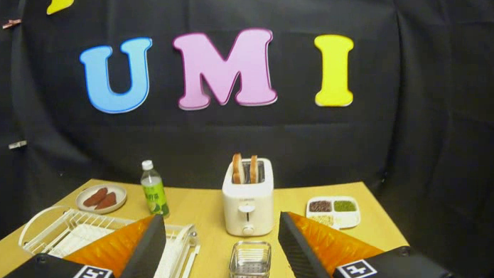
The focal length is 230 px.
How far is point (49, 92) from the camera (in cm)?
86.1
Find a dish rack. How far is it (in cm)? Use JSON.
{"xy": [79, 227], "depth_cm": 53.8}
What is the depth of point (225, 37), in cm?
76.7
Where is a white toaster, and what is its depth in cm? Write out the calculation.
Location: (247, 199)
Endpoints: (223, 197), (272, 196)
Span in pixels = √((272 − 223)² + (197 − 196)²) = 49 px
Actual span ≈ 11.4 cm
Distance = focal length × actual span / span in pixels = 230 × 11.4 / 49 = 53.5 cm
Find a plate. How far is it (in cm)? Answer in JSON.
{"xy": [111, 187], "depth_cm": 80.4}
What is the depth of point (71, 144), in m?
0.94
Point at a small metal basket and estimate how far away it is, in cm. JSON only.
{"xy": [249, 259], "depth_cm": 40.1}
